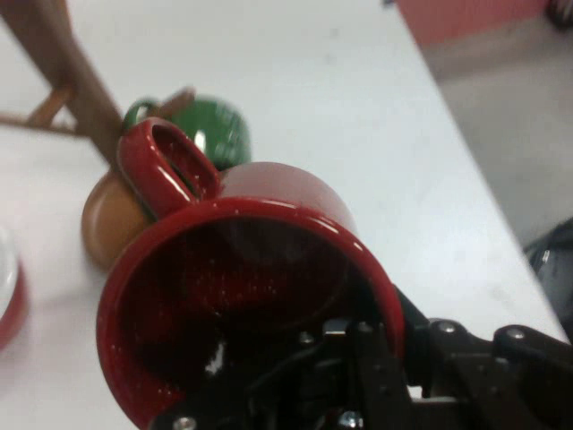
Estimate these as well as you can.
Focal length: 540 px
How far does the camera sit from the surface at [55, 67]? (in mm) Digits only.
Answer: 299
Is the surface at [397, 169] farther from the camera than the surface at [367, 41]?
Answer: no
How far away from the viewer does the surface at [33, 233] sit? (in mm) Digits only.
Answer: 512
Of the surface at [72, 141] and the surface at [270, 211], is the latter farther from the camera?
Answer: no
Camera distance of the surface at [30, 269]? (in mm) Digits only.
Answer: 493
